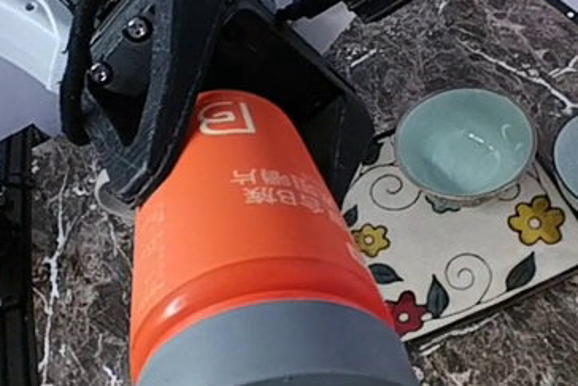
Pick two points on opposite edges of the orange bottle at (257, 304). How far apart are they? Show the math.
Real size ≈ 4.6 cm
Edge pixels: (133, 312), (380, 298)
Size in pixels = sqrt((380 - 133)^2 + (312 - 298)^2) = 247 px
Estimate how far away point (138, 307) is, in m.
0.10
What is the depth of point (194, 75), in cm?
14.6
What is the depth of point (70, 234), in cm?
58.7
